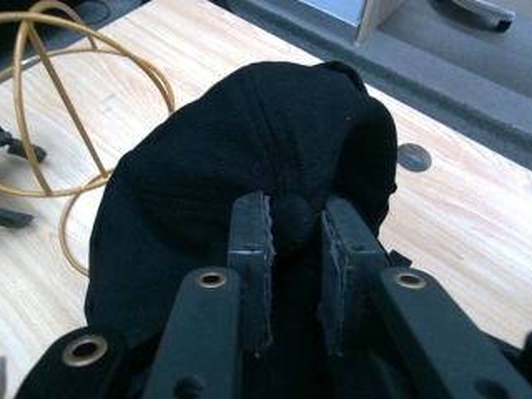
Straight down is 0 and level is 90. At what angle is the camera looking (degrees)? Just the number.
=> 32
